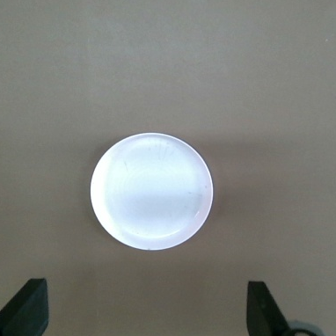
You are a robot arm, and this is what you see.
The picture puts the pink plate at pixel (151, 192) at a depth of 20.9 in.
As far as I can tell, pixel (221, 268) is 22.2 in from the camera.
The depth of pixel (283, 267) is 22.2 in.
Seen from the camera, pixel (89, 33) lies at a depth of 19.0 in.
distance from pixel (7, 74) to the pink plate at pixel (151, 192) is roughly 10.8 in
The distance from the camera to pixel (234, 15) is 18.7 in.
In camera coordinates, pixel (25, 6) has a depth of 18.7 in.
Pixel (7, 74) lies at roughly 19.5 in from the camera.
